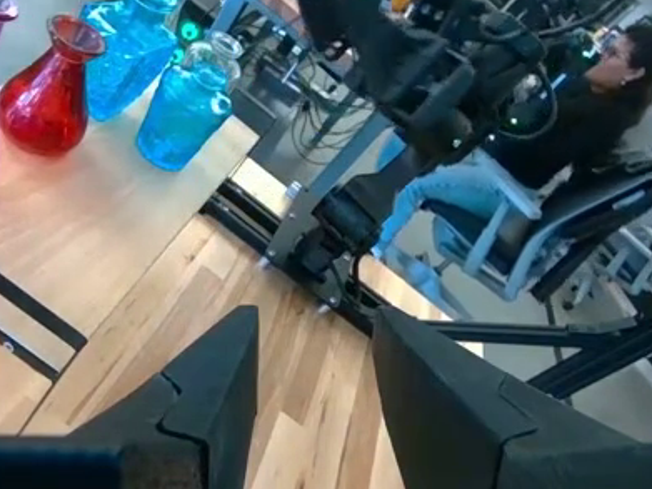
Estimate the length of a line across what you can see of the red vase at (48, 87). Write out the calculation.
Physical size ≈ 10.5 cm
Opposite edges: (33, 150), (65, 16)
Apparent size = √((65 − 33)² + (150 − 16)²) = 138 px
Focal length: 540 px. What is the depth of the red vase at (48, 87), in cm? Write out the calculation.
Depth = focal length × physical size ÷ apparent size = 540 × 10.5 ÷ 138 = 41.1 cm
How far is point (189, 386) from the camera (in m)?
0.070
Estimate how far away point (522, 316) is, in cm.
309.2
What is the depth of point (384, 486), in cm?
61.8
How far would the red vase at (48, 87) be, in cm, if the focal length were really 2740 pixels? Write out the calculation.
Depth = focal length × physical size ÷ apparent size = 2740 × 10.5 ÷ 138 = 208.5 cm
